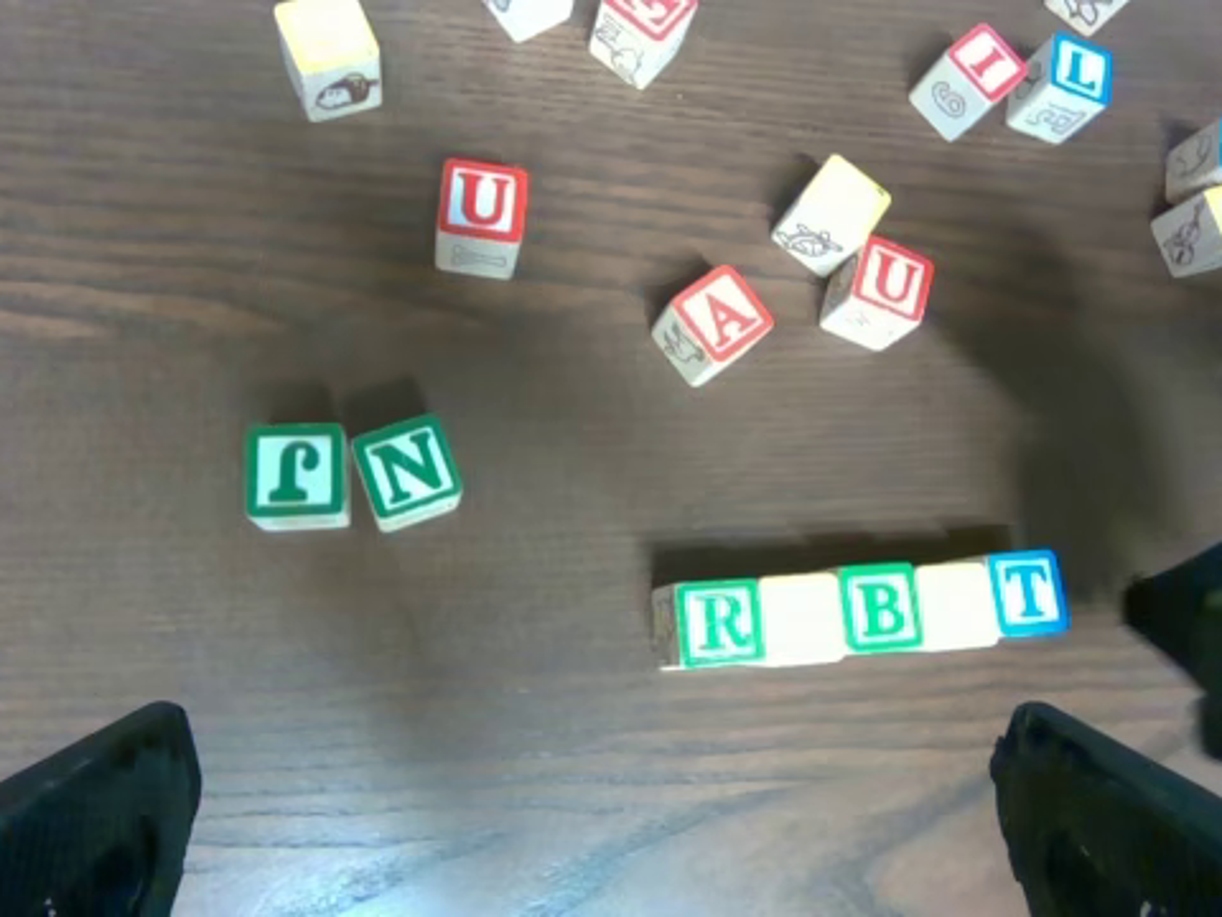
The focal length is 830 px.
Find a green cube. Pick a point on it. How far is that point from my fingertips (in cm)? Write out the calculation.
Where the fingertips would meet: at (581, 752), depth ~ 9.5 cm
Green cube: at (296, 469), depth ~ 26.2 cm
Forward = object depth - fingertip depth = 26.2 - 9.5 = 16.7 cm
Right of the fingertips ~ -9.2 cm
Down from the fingertips ~ -3.0 cm
Distance = sqrt(forward**2 + right**2 + down**2) = sqrt(16.7**2 + (-9.2)**2 + (-3.0)**2) = 19.3 cm
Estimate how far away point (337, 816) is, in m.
0.270
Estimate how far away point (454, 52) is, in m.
0.339
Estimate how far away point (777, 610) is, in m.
0.281
